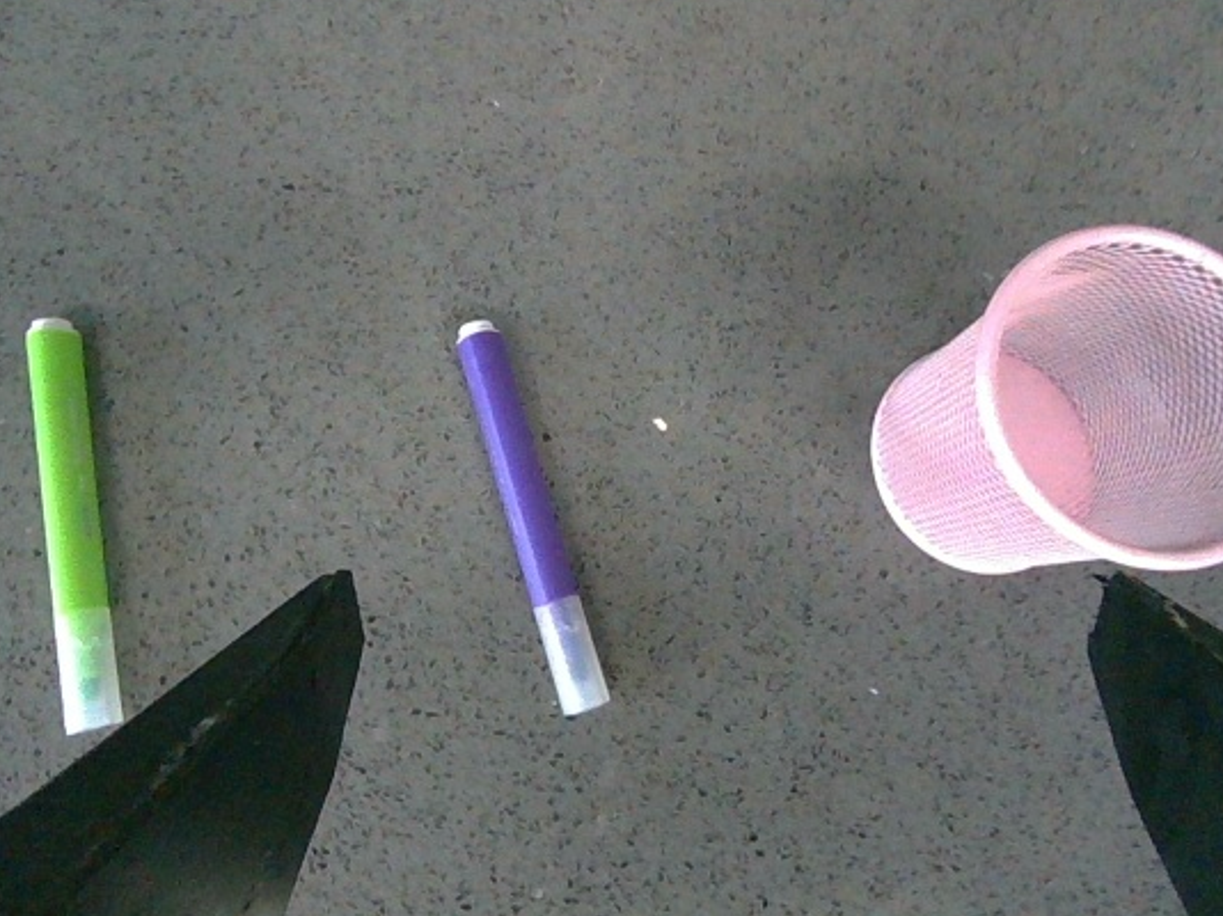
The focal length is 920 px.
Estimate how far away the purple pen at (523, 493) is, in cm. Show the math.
True size ~ 13.1 cm
Endpoints: (472, 321), (587, 709)
Apparent size = sqrt((587 - 472)**2 + (709 - 321)**2) = 405 px
Depth = focal length * true size / apparent size = 920 * 13.1 / 405 = 29.8 cm
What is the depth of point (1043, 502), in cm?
21.6
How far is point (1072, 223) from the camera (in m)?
0.353
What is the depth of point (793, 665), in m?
0.299
